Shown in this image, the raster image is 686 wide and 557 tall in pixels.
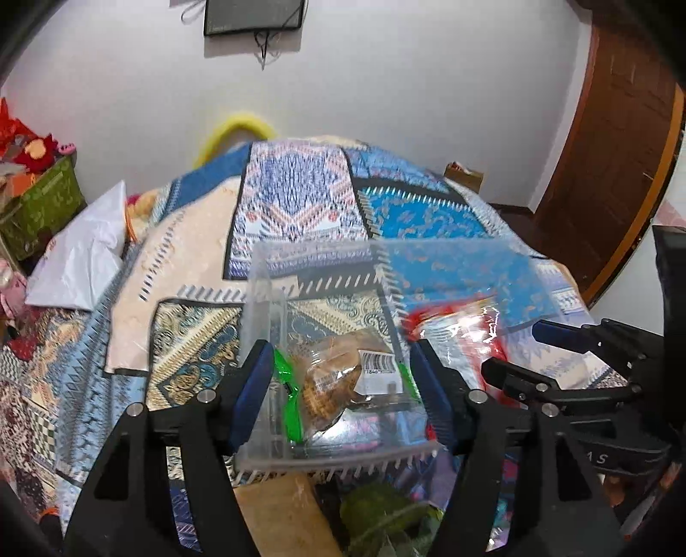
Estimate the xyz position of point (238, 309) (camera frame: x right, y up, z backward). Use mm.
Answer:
(-107, -33, -251)

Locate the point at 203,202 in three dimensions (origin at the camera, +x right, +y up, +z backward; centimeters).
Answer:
(-20.6, 10.9, -33.9)

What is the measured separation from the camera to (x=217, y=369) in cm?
20.5

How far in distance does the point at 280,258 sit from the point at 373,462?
235mm

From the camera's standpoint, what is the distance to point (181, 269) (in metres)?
0.26

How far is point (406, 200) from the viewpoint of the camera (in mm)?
385

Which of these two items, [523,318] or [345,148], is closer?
[523,318]

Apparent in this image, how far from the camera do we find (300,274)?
0.28 metres

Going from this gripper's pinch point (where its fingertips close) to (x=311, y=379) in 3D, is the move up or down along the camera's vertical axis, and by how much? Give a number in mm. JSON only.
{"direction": "down", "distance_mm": 30}

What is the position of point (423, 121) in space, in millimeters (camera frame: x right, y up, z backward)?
(413, 802, -1144)

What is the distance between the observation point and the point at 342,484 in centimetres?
14.6

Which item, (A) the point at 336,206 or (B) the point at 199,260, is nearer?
(B) the point at 199,260

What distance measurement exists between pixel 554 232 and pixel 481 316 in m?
2.00

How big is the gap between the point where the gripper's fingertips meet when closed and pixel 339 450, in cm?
9.7

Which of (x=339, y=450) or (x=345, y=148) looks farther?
(x=345, y=148)

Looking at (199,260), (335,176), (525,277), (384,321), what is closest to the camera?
(384,321)

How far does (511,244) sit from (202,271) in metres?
0.43

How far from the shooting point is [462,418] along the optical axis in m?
0.07

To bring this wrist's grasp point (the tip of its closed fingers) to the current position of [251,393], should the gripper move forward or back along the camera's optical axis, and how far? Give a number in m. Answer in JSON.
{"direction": "back", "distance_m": 0.049}

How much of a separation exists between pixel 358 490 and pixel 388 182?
0.40 m

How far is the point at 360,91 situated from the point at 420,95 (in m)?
0.31

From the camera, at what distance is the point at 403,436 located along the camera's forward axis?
0.562 ft

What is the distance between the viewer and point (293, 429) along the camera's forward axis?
140mm

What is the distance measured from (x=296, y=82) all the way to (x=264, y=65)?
0.550 feet

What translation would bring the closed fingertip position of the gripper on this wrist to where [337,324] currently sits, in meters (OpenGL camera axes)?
(-0.005, -0.009, -0.109)

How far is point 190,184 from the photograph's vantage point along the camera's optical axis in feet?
1.43

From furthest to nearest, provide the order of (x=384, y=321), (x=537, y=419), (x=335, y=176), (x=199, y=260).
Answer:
(x=335, y=176) > (x=199, y=260) > (x=384, y=321) > (x=537, y=419)
